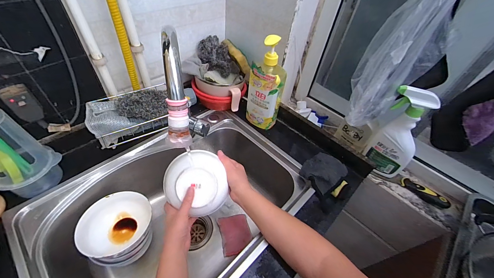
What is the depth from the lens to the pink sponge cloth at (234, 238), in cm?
62.5
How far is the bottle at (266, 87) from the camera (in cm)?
59.0
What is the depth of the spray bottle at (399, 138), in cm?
52.5
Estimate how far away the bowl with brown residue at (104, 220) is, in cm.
51.3
